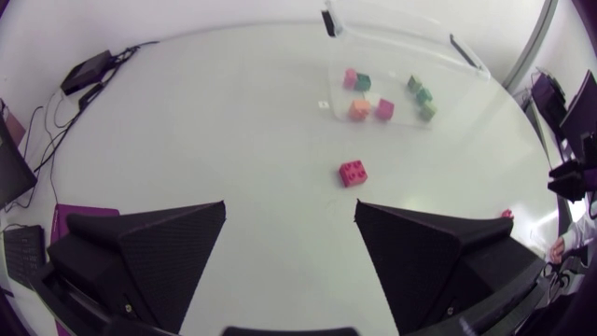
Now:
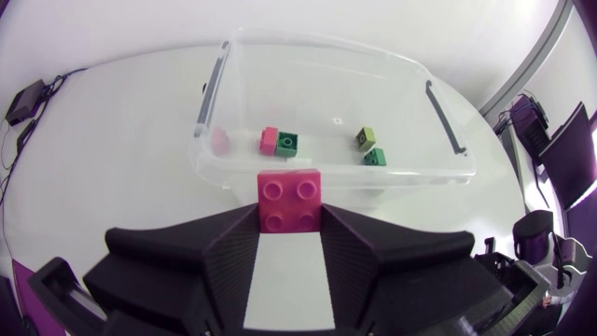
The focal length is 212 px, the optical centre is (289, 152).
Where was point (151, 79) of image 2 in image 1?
[237, 45]
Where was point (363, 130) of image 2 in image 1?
[412, 77]
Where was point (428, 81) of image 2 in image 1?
[451, 34]
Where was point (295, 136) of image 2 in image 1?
[367, 76]
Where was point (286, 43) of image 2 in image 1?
[362, 8]
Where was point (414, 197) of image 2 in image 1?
[457, 127]
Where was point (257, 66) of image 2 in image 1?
[344, 22]
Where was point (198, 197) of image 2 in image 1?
[301, 113]
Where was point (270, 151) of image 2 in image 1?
[352, 85]
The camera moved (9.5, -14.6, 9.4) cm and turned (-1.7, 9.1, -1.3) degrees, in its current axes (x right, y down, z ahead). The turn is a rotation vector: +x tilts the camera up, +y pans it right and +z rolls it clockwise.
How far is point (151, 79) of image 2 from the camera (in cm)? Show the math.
In image 1: (237, 45)
Lens distortion: too large to triangulate
Depth ≈ 37.9 cm
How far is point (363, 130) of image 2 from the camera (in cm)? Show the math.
In image 1: (412, 77)
Lens distortion: too large to triangulate
Depth ≈ 35.7 cm
